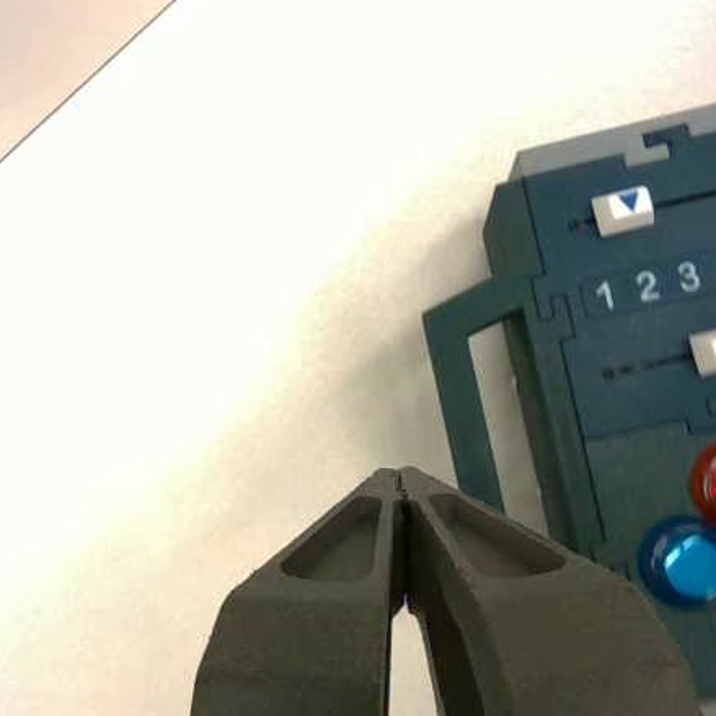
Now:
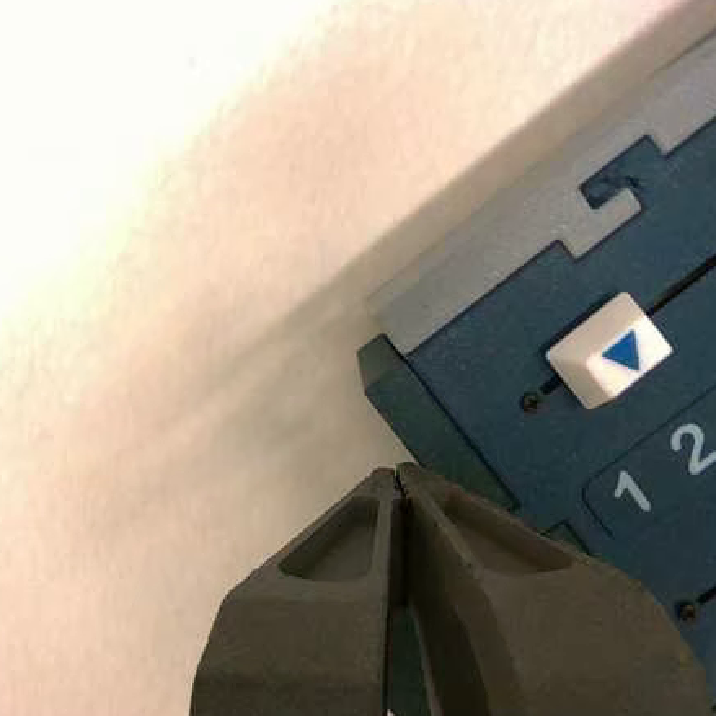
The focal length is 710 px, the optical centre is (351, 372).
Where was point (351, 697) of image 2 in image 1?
on the gripper
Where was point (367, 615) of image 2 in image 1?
on the gripper
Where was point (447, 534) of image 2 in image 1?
on the gripper
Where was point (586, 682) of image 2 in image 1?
on the gripper
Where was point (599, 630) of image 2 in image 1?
on the gripper
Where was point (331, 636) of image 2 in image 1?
on the gripper
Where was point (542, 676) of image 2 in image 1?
on the gripper
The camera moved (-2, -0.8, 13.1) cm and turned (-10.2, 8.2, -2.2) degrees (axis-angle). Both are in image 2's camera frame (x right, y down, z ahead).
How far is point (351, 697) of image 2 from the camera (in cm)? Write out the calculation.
In image 1: it moves with the camera, so can't triangulate
Depth by eye: about 6.9 cm
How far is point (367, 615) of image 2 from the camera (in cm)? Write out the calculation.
In image 1: it moves with the camera, so can't triangulate
Depth by eye: about 8.0 cm
